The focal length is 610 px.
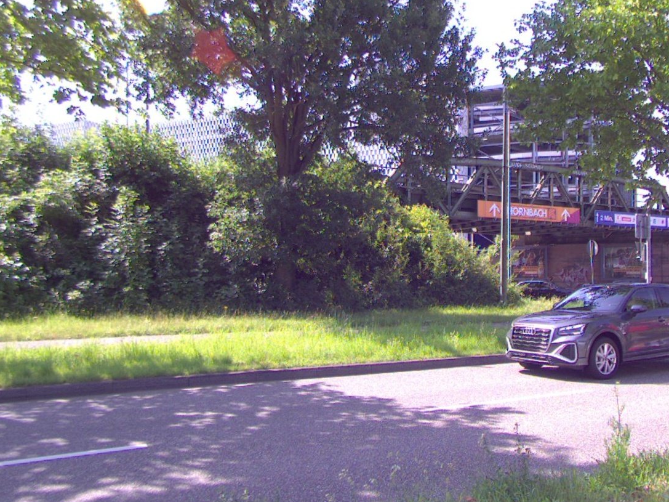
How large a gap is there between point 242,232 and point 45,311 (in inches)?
264

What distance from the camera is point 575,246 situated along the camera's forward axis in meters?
50.3

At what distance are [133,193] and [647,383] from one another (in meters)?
20.9

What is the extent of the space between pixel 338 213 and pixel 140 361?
13263 mm

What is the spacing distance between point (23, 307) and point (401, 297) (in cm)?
1323

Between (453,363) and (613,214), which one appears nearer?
(453,363)

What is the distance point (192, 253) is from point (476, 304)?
11223 millimetres

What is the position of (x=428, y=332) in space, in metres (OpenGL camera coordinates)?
(2.00, -1.67, -12.77)

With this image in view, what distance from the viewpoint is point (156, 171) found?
24346mm

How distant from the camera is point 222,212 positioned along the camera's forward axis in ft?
73.1

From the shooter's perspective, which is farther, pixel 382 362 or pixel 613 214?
pixel 613 214

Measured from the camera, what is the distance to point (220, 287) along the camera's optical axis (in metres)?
21.7

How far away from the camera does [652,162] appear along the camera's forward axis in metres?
19.1

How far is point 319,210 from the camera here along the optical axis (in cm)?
2207

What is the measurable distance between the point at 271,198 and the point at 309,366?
441 inches

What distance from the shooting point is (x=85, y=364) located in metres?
9.05

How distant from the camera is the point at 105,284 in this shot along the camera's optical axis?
21.6 m

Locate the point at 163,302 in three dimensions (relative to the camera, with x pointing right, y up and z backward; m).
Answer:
(-5.67, -1.67, -20.78)

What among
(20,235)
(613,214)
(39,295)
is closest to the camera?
(39,295)

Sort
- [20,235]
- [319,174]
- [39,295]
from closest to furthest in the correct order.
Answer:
[39,295] < [20,235] < [319,174]

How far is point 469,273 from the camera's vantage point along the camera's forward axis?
26026 mm

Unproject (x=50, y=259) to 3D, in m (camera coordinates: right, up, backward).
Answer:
(-9.25, -0.26, -20.74)

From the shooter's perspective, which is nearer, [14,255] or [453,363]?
[453,363]
